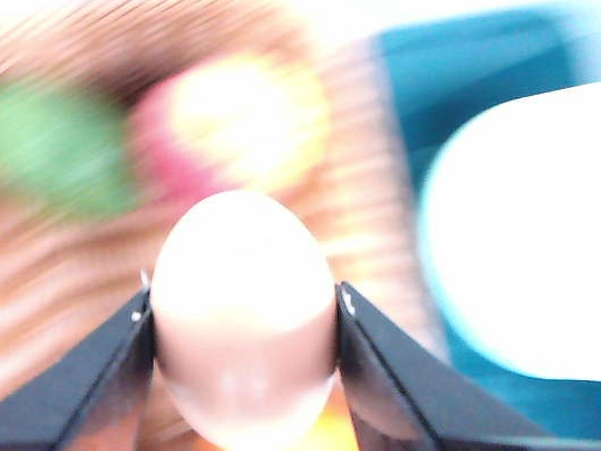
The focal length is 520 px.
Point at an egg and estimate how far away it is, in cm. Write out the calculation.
Pixel: (242, 291)
Edges: (155, 320), (335, 320)
Size in pixels = 335 - 155 = 180 px
Physical size ≈ 3.8 cm
Depth = focal length * physical size / size in pixels = 520 * 3.8 / 180 = 11.0 cm
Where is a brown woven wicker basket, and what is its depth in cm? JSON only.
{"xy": [19, 284], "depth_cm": 23.5}
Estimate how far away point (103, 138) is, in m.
0.216
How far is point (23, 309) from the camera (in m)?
0.234
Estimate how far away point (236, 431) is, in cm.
10.6
